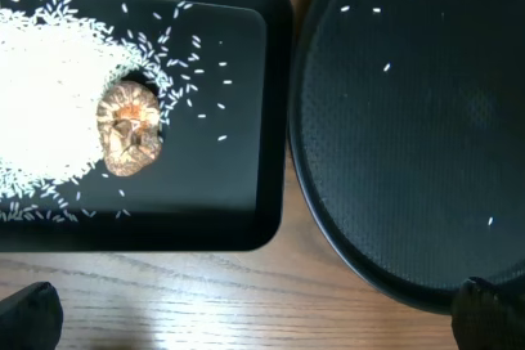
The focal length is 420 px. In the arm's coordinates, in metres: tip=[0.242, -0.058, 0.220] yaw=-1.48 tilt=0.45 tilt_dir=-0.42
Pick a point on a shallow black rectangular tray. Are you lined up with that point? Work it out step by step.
Shallow black rectangular tray: pixel (205, 197)
Spot straight below the gripper: (187, 177)
Gap right in the picture ≈ 0.013 m
Gap up in the picture ≈ -0.015 m
Picture right, in the arm's axes = (cos(yaw), sin(yaw)) = (cos(-1.48), sin(-1.48)) = (0.091, -0.996)
Picture up, in the arm's axes = (-sin(yaw), cos(yaw)) = (0.996, 0.091)
Move = gap right × picture right + gap up × picture up = 0.013 × (0.091, -0.996) + (-0.015) × (0.996, 0.091) = (-0.014, -0.014) m
Goal = tip + move = (0.242, -0.058) + (-0.014, -0.014) = (0.228, -0.072) m
Length of the move = √((-0.014)² + (-0.014)²) = 0.01980 m
Lined up (within 0.02 m)? 0.01980 < 0.02, so yes
